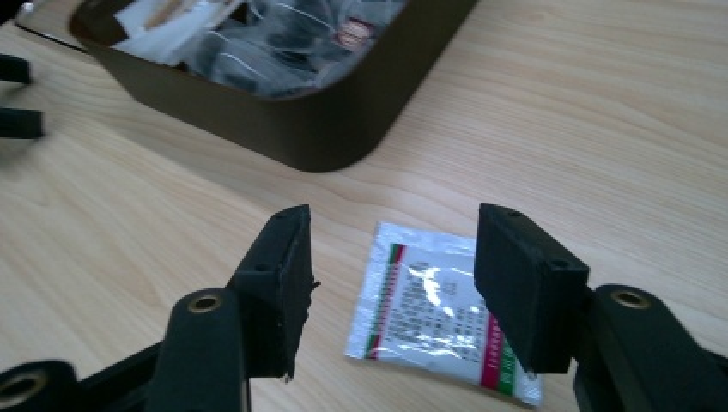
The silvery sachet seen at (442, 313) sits 175mm from the camera.
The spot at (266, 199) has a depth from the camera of 232mm.
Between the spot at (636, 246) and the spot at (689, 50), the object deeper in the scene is the spot at (689, 50).
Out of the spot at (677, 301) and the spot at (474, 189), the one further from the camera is the spot at (474, 189).
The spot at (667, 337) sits 57mm from the camera.
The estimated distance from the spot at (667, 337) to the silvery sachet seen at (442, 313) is 122mm.
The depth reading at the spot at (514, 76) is 243mm.
